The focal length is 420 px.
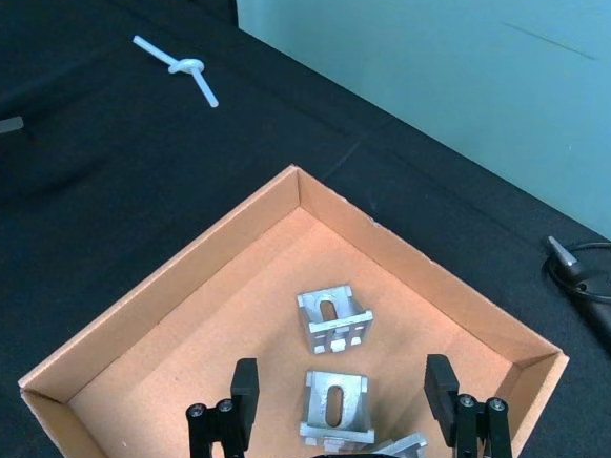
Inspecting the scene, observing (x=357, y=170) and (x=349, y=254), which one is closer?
(x=349, y=254)

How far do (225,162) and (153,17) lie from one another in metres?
0.236

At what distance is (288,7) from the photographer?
0.789 meters

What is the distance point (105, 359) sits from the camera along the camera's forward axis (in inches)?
9.50

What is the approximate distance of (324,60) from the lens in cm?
81.4

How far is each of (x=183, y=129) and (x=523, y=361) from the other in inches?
12.34

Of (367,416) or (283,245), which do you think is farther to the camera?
(283,245)

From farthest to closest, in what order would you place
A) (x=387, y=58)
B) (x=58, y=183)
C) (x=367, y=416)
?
(x=387, y=58) > (x=58, y=183) > (x=367, y=416)

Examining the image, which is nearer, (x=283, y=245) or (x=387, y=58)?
(x=283, y=245)

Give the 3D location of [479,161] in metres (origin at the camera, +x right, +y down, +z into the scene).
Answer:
(0.302, -0.118, 0.716)

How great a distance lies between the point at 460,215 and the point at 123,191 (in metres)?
0.261

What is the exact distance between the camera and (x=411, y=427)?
231 mm

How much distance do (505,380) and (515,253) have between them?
0.095 metres

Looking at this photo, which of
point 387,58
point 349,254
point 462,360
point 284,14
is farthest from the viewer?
point 284,14

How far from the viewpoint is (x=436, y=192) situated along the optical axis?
32.6 cm

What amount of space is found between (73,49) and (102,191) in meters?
0.200

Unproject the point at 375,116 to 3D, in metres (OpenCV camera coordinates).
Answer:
(0.064, -0.102, 0.373)

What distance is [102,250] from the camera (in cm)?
29.5

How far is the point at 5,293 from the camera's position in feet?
0.904

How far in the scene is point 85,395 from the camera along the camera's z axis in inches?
9.35

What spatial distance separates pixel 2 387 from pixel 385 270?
24.7 cm

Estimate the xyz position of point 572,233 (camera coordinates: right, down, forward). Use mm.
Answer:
(201, 4, 307)

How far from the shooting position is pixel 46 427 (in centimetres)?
19.5
